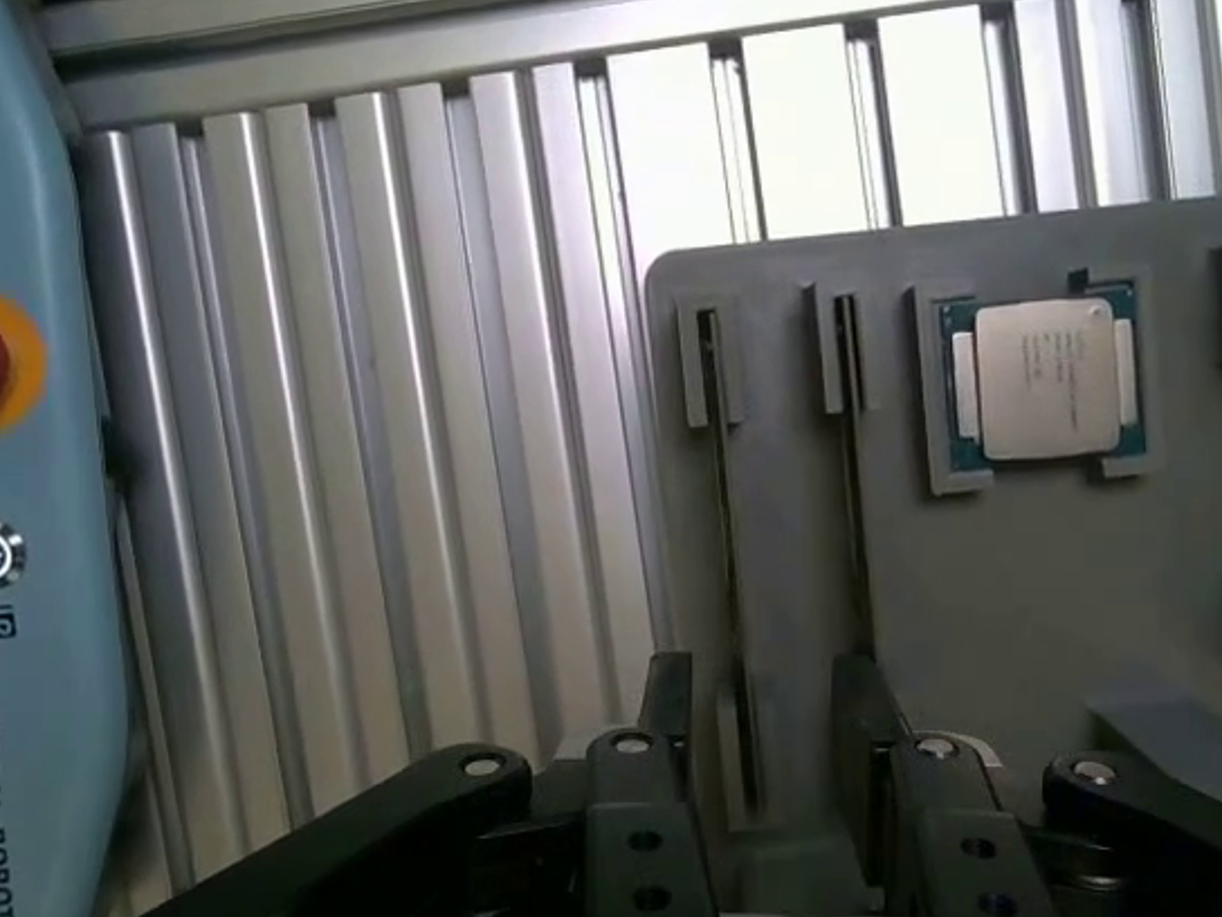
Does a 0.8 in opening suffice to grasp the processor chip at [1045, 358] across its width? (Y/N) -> N
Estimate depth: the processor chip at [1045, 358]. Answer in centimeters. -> 23.8 cm
